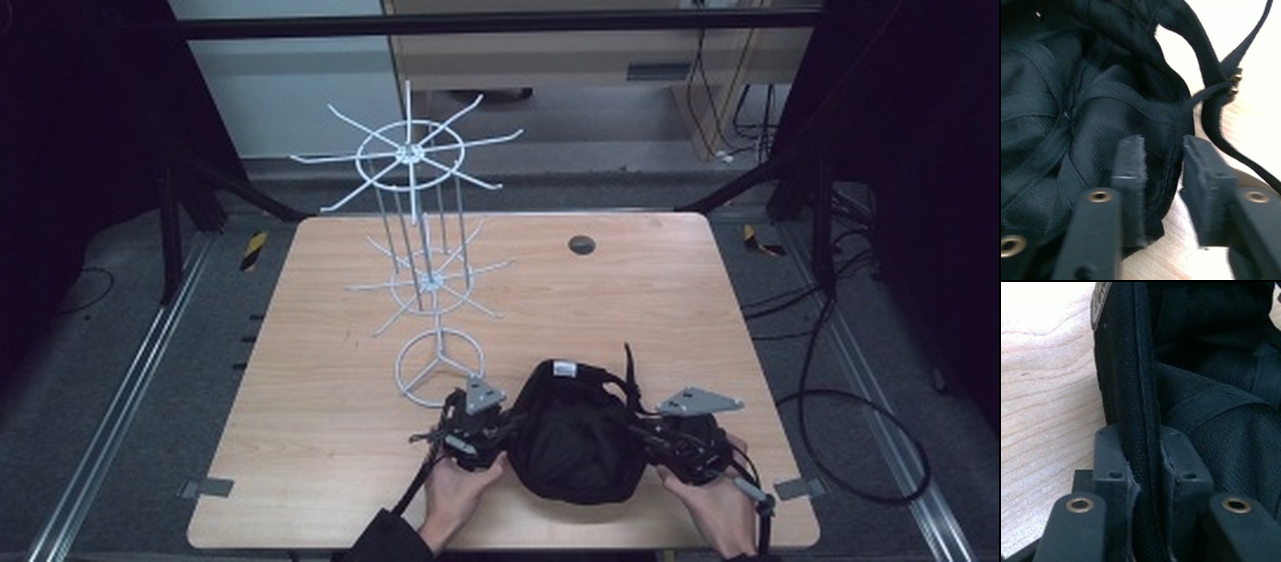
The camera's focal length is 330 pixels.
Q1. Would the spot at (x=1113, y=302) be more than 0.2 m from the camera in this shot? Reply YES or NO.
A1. NO

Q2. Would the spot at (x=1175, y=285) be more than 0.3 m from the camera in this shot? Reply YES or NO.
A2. NO

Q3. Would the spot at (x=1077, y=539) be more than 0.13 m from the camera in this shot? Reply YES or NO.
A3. NO

